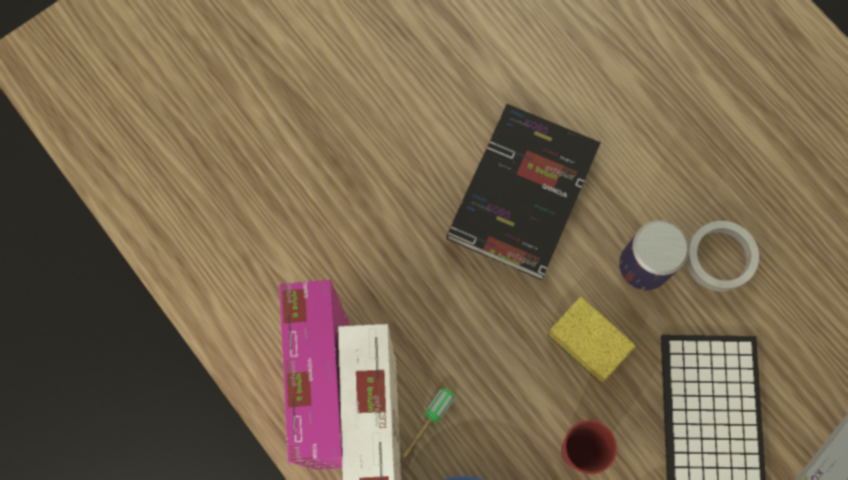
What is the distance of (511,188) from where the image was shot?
1.46 metres

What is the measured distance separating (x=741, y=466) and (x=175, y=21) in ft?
3.40

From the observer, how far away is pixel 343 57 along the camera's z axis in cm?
153.5

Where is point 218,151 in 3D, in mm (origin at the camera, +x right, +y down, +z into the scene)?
(-300, -129, 1499)

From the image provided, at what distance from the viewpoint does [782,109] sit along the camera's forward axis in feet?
4.96

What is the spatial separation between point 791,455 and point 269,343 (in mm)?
729

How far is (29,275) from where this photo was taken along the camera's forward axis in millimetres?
2082

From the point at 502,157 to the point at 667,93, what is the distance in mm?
273

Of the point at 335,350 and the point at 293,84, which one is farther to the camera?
the point at 293,84

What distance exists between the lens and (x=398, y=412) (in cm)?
140.4

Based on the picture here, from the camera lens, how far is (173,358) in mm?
2039

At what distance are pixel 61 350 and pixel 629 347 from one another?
1199 mm

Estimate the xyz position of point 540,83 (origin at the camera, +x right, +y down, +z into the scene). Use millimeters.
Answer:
(173, -233, 1524)

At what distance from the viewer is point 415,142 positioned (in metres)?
1.50

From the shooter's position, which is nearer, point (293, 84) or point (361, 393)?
point (361, 393)

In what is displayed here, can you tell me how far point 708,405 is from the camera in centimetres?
138.8

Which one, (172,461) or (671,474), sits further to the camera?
(172,461)
